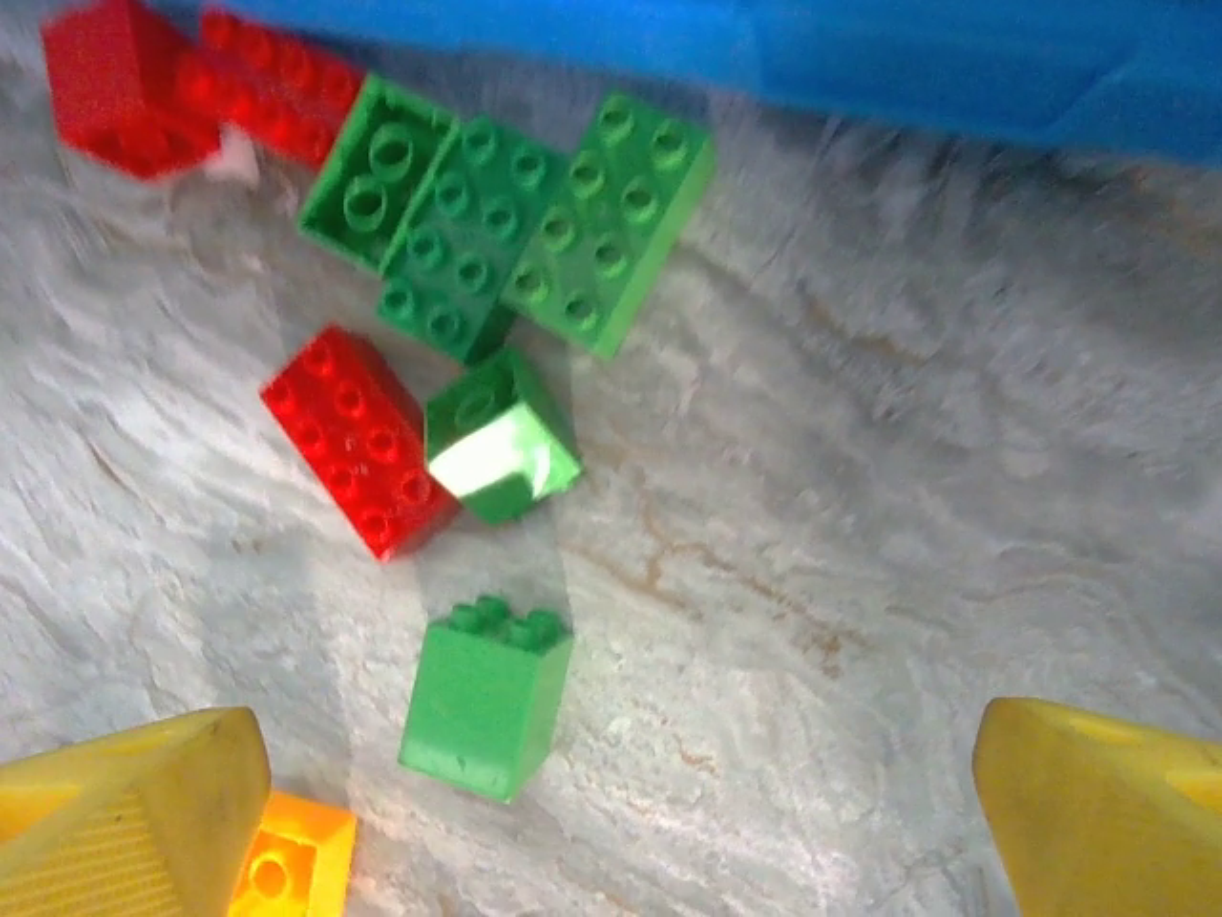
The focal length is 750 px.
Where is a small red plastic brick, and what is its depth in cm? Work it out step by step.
Position in the image: (337, 400)
Edges: (302, 349), (434, 532)
Apparent size = sqrt((434 - 302)^2 + (532 - 349)^2) = 226 px
Physical size ≈ 6.4 cm
Distance = focal length * physical size / apparent size = 750 * 6.4 / 226 = 21.2 cm
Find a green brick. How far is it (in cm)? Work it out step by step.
Position in the image: (638, 176)
Edges: (554, 331), (669, 118)
Apparent size = sqrt((669 - 554)^2 + (331 - 118)^2) = 242 px
Physical size ≈ 6.2 cm
Distance = focal length * physical size / apparent size = 750 * 6.2 / 242 = 19.2 cm
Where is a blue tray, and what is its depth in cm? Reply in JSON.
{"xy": [1096, 75], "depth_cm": 14.4}
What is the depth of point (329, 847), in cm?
21.1
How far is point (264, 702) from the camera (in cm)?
23.6
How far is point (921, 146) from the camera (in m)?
0.198
